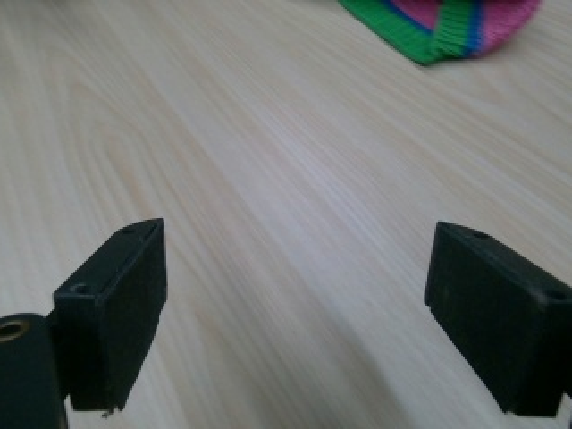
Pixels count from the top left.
measured depth of point (335, 351) = 5.1 inches
nearer the camera, point (183, 202) or point (467, 297) = point (467, 297)
point (188, 192) vs point (336, 84) nearer = point (188, 192)
point (4, 58) camera distance = 8.7 inches
